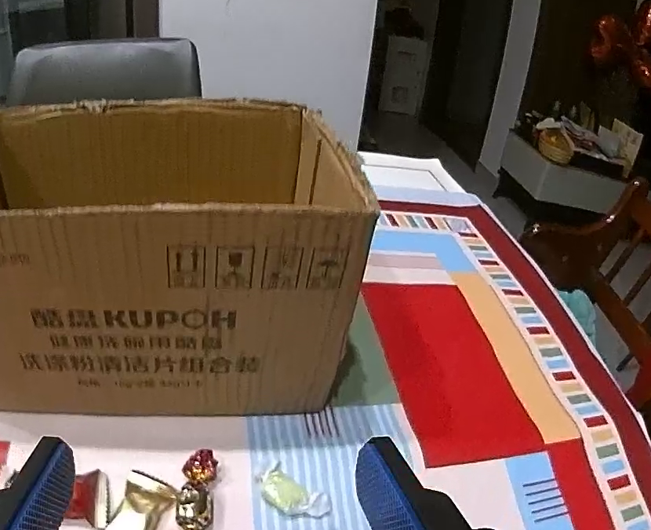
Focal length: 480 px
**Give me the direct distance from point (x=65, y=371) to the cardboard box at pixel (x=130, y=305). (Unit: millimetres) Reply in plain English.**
I'd say 65 millimetres.

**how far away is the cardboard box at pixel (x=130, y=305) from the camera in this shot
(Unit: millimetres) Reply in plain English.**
About 210 millimetres.

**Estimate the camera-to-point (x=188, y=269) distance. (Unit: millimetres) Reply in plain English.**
Somewhere near 205 millimetres.

